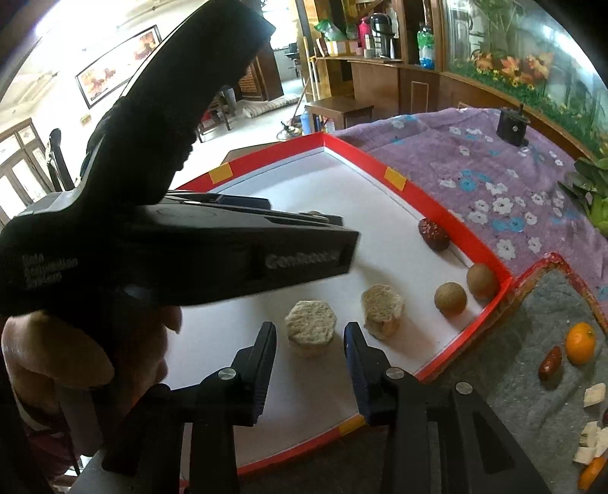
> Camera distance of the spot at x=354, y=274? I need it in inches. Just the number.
6.4
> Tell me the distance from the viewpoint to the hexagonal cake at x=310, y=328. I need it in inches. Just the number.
4.5
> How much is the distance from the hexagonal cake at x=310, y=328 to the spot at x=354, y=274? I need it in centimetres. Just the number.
6.2
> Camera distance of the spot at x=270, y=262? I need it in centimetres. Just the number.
6.1
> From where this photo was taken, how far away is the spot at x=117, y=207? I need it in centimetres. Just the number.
3.7
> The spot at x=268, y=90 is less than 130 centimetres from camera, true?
no
